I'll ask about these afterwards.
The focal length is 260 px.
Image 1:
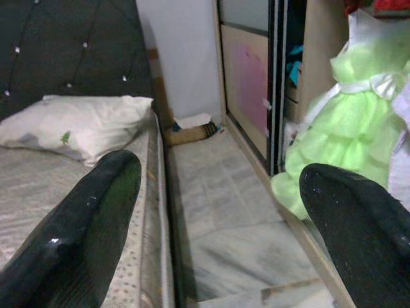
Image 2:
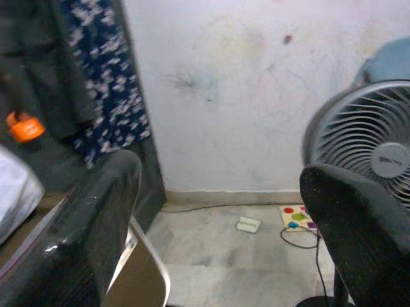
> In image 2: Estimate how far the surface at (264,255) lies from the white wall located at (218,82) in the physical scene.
approx 80.7 centimetres
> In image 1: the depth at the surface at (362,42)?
It's about 69.6 centimetres away.
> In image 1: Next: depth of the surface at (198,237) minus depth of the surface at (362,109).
My estimate is 33.4 centimetres.
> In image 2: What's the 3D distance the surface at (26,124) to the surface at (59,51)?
Straight line: 23.8 centimetres.
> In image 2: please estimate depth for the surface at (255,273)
It's 102.7 centimetres away.
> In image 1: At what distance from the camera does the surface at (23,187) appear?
It's about 81.8 centimetres away.
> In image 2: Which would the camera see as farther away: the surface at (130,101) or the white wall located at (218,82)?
The white wall located at (218,82), by depth.
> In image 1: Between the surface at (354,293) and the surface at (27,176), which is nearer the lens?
Looks like the surface at (354,293).
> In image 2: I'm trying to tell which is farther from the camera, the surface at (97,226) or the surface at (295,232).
It's the surface at (295,232).
